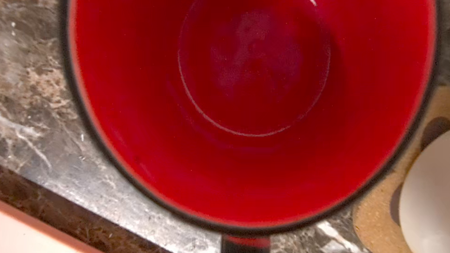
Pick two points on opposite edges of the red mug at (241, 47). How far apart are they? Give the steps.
Real span ~ 8.6 cm
Edges: (64, 47), (437, 47)
Span in the image = 437 - 64 = 373 px
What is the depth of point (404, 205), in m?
0.160
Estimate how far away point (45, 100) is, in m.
0.168
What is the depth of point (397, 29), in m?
0.084
